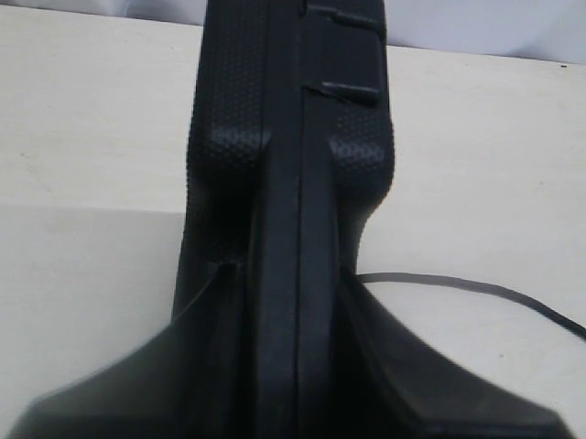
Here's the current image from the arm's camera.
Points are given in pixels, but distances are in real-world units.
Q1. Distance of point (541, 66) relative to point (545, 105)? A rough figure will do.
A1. 60 millimeters.

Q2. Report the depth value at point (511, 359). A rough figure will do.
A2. 333 millimeters.

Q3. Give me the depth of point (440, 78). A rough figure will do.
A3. 465 millimeters.

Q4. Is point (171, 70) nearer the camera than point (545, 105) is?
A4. Yes.

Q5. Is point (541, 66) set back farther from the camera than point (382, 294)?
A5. Yes.

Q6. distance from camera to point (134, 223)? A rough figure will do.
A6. 327 millimeters.

